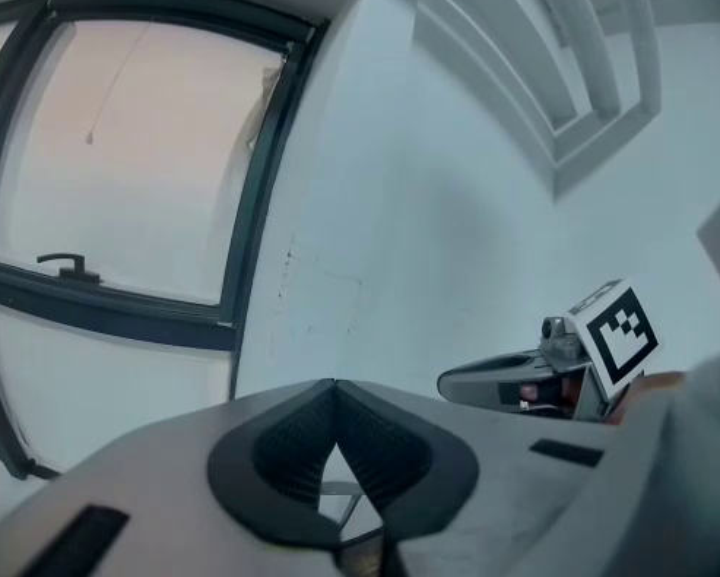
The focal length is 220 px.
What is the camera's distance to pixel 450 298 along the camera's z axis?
1.554 ft

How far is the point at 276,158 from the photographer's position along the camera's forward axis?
422 millimetres

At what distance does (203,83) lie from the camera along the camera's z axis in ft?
1.100

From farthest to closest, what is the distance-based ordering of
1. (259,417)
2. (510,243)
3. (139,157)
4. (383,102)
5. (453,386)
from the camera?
(510,243), (139,157), (383,102), (453,386), (259,417)

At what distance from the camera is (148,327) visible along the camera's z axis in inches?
14.82

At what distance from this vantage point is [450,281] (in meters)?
0.460

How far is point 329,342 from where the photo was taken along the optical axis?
0.286m

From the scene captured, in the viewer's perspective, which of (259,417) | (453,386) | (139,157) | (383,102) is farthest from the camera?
(139,157)

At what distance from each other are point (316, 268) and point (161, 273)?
0.459 metres

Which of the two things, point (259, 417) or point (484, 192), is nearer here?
point (259, 417)

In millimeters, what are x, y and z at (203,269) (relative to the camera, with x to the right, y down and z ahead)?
(-385, -43, 467)

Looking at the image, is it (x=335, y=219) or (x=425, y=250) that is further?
(x=425, y=250)

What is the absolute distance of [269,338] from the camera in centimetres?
24.3

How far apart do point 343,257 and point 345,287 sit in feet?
0.124

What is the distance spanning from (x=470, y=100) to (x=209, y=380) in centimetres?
99.6

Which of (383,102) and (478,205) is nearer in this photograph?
(383,102)

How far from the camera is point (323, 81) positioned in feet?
0.822

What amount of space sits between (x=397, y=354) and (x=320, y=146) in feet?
1.225

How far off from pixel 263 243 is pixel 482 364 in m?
0.417

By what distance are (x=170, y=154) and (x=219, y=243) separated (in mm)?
257

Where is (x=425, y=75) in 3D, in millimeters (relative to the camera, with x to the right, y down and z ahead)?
(143, -414, 321)

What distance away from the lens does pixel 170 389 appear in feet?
1.508

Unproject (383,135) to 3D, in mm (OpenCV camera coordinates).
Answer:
(36, -204, 258)
